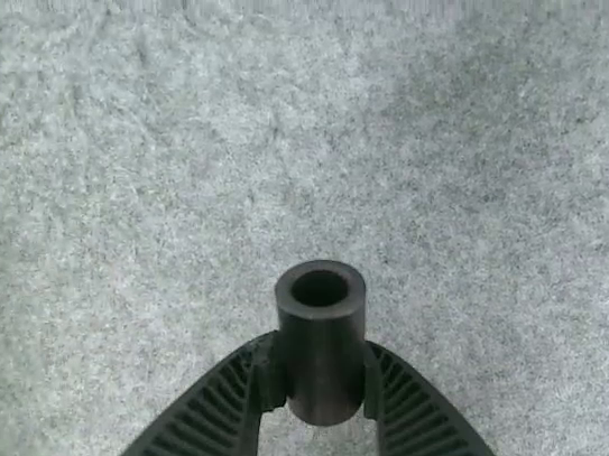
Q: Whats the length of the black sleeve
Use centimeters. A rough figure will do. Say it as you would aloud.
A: Four centimetres.
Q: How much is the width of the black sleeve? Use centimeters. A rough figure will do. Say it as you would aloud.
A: Two centimetres.
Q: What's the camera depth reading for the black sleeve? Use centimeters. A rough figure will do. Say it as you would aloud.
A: Eleven centimetres.
